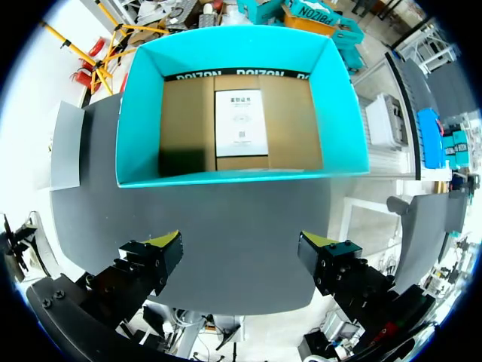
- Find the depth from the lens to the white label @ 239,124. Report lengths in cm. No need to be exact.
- 35 centimetres
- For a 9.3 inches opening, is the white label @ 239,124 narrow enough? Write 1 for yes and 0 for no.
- 1
